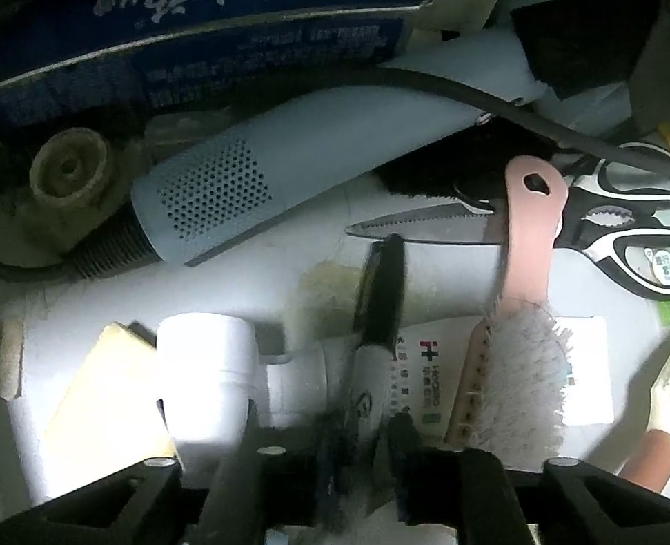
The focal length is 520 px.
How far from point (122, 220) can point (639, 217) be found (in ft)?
0.77

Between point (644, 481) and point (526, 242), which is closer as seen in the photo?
point (644, 481)

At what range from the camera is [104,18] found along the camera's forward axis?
0.16 m

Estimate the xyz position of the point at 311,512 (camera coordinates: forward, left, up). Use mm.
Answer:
(92, 5, -47)

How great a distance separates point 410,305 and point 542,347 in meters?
0.06

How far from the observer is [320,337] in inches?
7.85

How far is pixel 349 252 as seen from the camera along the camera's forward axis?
211 mm

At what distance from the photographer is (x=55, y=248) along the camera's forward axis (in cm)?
19.3

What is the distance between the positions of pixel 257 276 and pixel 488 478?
13.9cm

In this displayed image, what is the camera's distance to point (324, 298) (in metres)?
0.20

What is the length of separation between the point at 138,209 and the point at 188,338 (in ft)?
0.19

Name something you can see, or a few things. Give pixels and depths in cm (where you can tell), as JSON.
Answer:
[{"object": "pink brush", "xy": [517, 351], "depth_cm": 15.8}, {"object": "black cable", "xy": [501, 106]}, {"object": "blue box", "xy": [199, 26], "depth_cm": 16.7}, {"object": "black marker", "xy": [375, 330]}, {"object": "white cylinder", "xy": [210, 378], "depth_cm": 14.4}, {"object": "pale blue speaker", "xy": [296, 157], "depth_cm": 18.3}]

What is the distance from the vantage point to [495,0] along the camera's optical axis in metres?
0.18

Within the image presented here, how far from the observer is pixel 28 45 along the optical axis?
15.7 centimetres

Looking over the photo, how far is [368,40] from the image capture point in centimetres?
18.9

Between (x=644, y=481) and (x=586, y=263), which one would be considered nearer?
(x=644, y=481)

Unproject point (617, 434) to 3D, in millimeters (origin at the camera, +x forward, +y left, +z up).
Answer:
(199, -127, -72)
